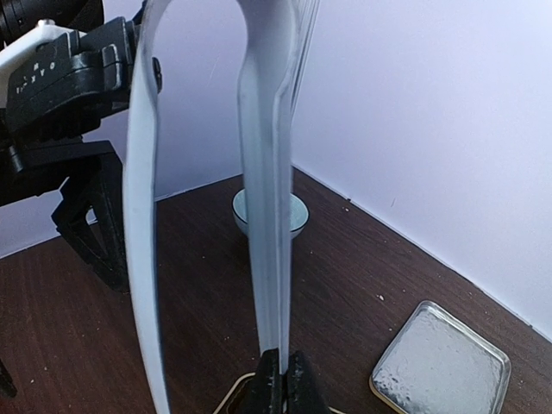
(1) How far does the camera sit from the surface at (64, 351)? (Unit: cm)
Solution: 22.5 cm.
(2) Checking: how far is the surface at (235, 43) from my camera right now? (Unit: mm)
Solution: Roughly 481 mm.
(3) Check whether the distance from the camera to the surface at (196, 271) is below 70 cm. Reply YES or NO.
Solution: YES
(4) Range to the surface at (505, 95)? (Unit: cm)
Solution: Somewhere near 35.0 cm.
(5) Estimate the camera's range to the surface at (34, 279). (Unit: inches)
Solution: It's roughly 11.0 in from the lens.
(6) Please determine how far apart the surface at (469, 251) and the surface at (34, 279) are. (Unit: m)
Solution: Estimated: 0.699 m.
